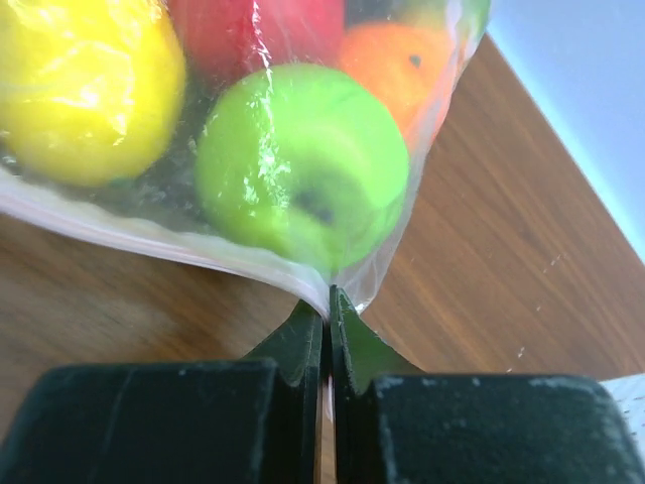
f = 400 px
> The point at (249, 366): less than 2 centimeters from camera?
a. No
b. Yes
a
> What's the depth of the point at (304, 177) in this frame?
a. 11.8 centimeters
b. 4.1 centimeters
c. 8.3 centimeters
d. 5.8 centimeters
a
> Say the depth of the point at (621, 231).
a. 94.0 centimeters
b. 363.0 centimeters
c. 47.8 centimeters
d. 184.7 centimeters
c
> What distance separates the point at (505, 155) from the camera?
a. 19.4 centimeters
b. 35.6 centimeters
b
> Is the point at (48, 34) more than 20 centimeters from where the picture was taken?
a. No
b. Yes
a
